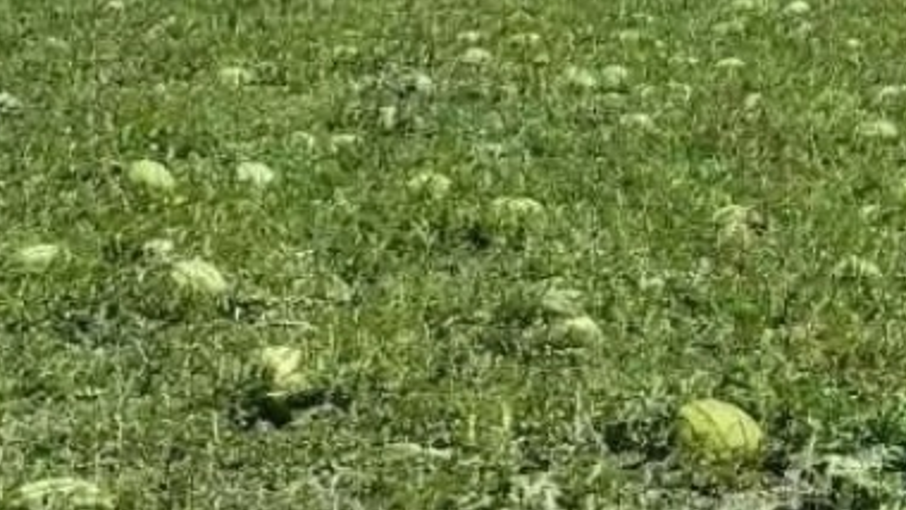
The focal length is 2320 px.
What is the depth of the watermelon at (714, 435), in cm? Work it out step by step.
Edges: (675, 432), (764, 432)
True size: about 28.0 cm
Size in the image = 764 - 675 = 89 px
Distance from the camera = focal length * true size / size in the image = 2320 * 28.0 / 89 = 729.9 cm
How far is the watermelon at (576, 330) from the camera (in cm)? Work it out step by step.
Edges: (548, 334), (602, 331)
True size: about 20.1 cm
Size in the image = sqrt((602 - 548)^2 + (334 - 331)^2) = 54 px
Distance from the camera = focal length * true size / size in the image = 2320 * 20.1 / 54 = 863.6 cm
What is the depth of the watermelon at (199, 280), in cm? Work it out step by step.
Edges: (168, 273), (229, 286)
True size: about 24.6 cm
Size in the image = sqrt((229 - 168)^2 + (286 - 273)^2) = 62 px
Distance from the camera = focal length * true size / size in the image = 2320 * 24.6 / 62 = 920.5 cm
